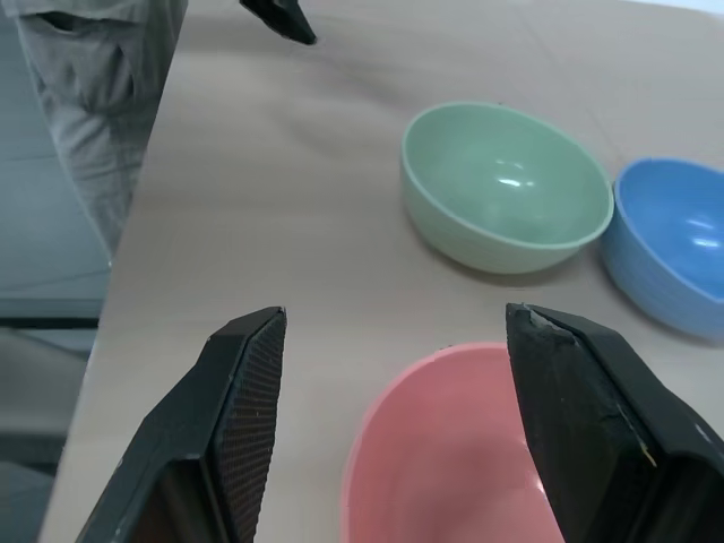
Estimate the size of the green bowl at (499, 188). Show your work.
True size: about 12.8 cm
Endpoints: (402, 188), (611, 188)
Apparent size = 611 - 402 = 209 px
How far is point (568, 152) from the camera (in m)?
0.300
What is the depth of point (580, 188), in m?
0.287
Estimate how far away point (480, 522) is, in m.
0.178
